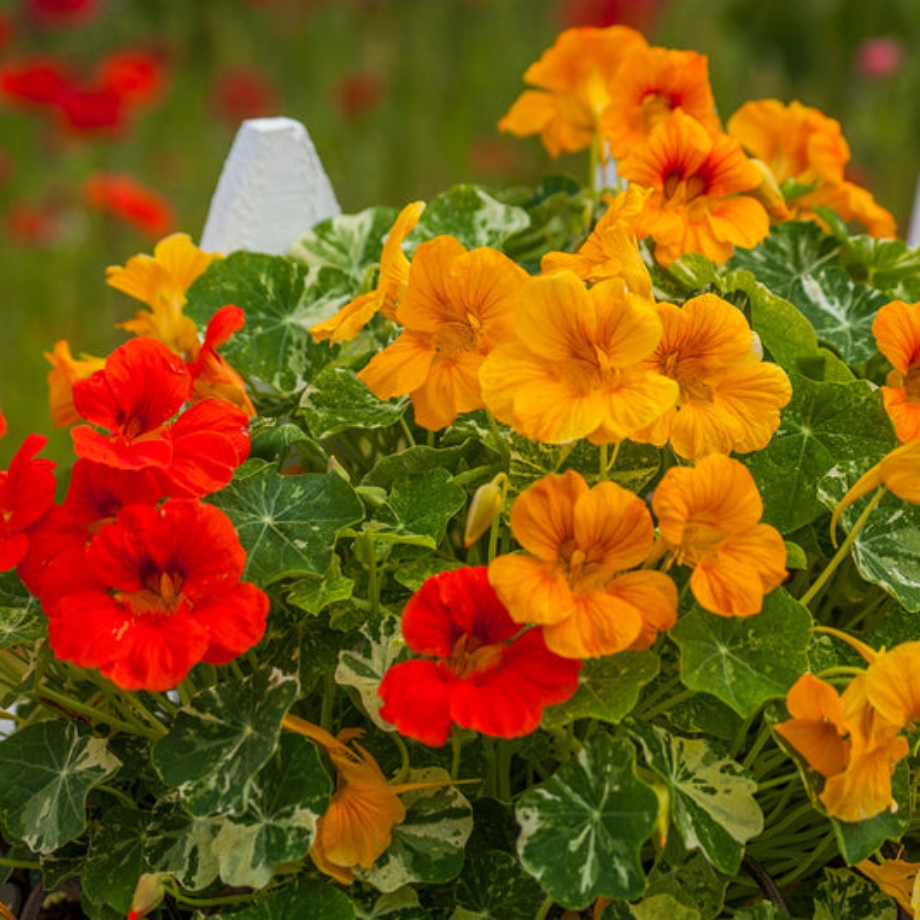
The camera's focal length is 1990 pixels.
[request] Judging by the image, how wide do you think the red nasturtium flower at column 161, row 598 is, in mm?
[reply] 57 mm
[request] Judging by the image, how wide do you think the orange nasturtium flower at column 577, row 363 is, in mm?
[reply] 50 mm
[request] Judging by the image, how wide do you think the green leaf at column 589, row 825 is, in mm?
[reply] 47 mm
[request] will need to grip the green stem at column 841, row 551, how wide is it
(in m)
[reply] 0.003 m
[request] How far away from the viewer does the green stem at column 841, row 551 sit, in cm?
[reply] 57.6 cm
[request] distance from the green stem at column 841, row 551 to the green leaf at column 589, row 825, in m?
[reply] 0.111 m
